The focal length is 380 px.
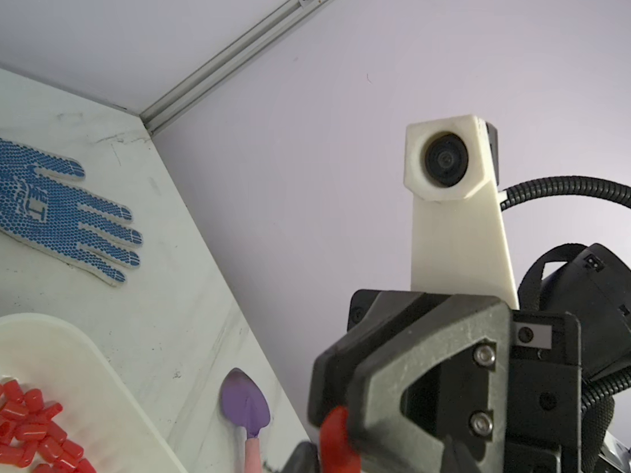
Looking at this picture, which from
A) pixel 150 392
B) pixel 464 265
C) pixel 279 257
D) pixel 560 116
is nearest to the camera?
pixel 464 265

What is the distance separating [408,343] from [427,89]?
632 mm

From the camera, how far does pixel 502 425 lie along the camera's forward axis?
0.415ft

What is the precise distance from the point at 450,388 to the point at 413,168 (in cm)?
8.7

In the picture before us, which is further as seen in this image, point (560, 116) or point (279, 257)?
point (279, 257)

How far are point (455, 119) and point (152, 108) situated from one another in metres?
0.750

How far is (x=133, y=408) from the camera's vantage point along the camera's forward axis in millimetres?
363

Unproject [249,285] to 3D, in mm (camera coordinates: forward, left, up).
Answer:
(772, 118, -88)

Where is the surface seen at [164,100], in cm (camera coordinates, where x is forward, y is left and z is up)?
(78.5, 26.8, 23.5)

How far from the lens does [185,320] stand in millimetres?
582

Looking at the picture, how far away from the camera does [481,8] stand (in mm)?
614

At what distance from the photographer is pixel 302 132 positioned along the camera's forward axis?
72.7 centimetres

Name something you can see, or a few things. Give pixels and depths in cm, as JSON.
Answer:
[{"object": "purple-and-pink spoon", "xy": [251, 442], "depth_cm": 52.1}, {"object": "blue-dotted glove", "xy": [42, 203], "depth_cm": 48.6}]

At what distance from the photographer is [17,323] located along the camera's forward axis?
0.327m

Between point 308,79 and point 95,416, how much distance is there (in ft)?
1.863

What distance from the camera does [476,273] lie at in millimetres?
167

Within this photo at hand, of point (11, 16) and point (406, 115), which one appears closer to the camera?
point (11, 16)

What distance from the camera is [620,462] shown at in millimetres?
225
